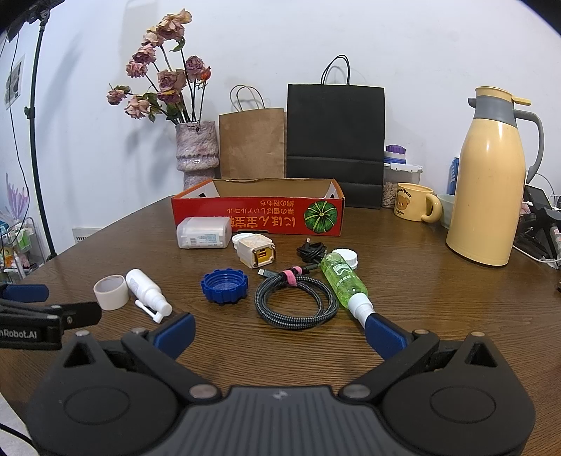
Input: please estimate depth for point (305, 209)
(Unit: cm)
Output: 45.2
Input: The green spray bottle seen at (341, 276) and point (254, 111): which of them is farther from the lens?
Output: point (254, 111)
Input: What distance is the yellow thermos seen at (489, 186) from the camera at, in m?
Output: 0.310
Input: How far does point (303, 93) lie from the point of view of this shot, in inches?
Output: 22.7
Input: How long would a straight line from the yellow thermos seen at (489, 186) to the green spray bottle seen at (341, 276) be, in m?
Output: 0.301
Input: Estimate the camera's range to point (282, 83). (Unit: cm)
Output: 66.0
